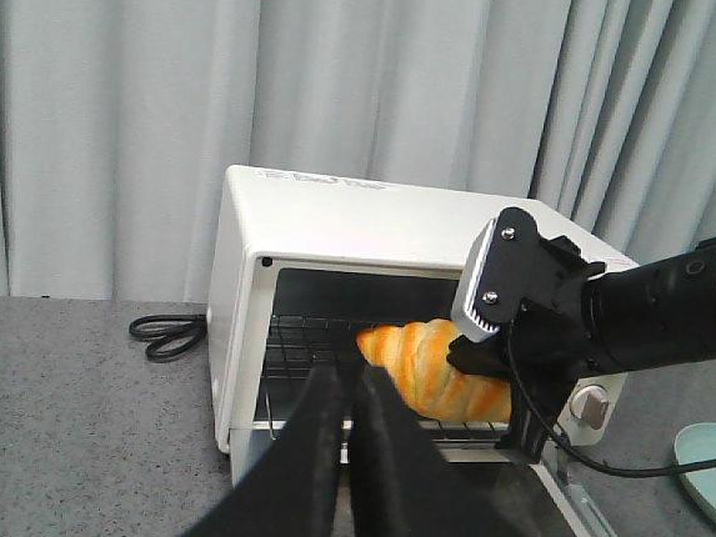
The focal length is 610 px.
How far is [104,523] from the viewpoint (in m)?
0.443

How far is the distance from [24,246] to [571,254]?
0.568 metres

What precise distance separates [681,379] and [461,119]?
438 millimetres

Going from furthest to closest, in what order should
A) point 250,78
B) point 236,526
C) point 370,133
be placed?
1. point 370,133
2. point 250,78
3. point 236,526

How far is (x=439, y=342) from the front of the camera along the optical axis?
480mm

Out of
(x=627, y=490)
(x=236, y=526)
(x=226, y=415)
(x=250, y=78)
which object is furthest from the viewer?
(x=250, y=78)

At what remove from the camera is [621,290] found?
1.086ft

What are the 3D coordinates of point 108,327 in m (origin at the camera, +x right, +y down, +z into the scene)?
(-0.266, 0.063, 0.661)

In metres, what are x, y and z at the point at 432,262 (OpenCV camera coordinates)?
(0.056, -0.004, 0.462)

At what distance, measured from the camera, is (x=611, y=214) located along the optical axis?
2.958 ft

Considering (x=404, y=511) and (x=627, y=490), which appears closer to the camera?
(x=404, y=511)

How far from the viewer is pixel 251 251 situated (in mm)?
423

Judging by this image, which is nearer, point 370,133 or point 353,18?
point 353,18

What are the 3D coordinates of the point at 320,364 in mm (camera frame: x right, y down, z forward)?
(-38, 95, 622)

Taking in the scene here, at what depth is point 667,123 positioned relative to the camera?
83.9 centimetres

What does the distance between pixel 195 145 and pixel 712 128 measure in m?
0.715

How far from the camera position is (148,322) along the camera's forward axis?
66.7cm

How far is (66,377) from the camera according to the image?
0.575 meters

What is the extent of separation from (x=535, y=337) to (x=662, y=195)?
2.210 feet

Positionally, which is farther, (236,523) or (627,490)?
(627,490)

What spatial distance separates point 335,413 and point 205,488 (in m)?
0.438

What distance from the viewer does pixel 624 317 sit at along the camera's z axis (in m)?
0.325

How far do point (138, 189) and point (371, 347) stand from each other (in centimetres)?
33.8
